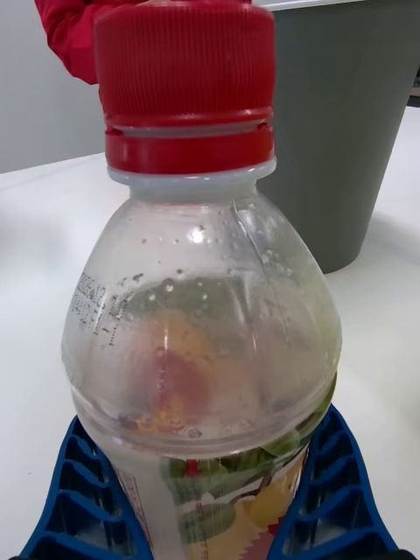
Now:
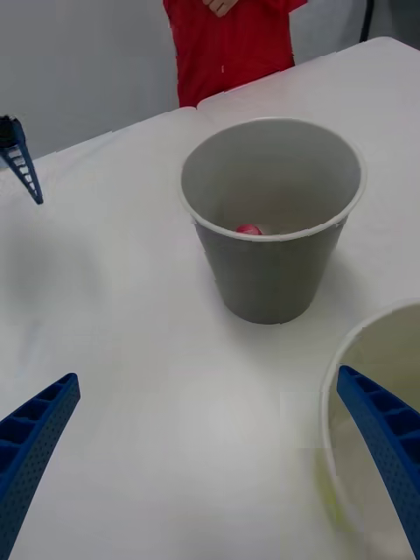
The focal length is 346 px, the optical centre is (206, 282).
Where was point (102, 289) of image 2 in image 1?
[67, 257]
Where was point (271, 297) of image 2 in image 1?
[321, 189]
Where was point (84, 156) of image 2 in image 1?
[64, 167]
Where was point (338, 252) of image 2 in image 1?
[374, 214]
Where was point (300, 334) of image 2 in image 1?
[356, 284]
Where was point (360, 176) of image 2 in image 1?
out of view
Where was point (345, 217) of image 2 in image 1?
out of view
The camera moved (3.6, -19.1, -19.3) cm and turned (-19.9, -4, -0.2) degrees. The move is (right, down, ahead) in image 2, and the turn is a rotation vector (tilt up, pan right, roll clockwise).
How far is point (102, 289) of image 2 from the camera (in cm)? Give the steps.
Match in image 1: (67, 257)
Lens distortion: small
With the camera's turn undone = (67, 257) rotated by (19.9, 4, 0.2) degrees = (84, 130)
Parallax in y = 130 - 289 = -159 px
Pixels from centre = 130 - 282 = -152 px
Depth = (focal length * move down - pixels from centre * move ahead) / parallax = (346 * (-19.1) - (-152) * (-19.3)) / (-159) = (-6608.6 - 2933.6) / (-159) = -9542.2 / (-159) = 60.0 cm
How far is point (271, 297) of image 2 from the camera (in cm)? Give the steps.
Match in image 1: (321, 189)
Lens distortion: small
With the camera's turn undone = (321, 189) rotated by (19.9, 4, 0.2) degrees = (373, 35)
Parallax in y = 35 - 297 = -262 px
Pixels from centre = 35 - 282 = -247 px
Depth = (focal length * move down - pixels from centre * move ahead) / parallax = (346 * (-19.1) - (-247) * (-19.3)) / (-262) = (-6608.6 - 4767.1) / (-262) = -11375.7 / (-262) = 43.4 cm
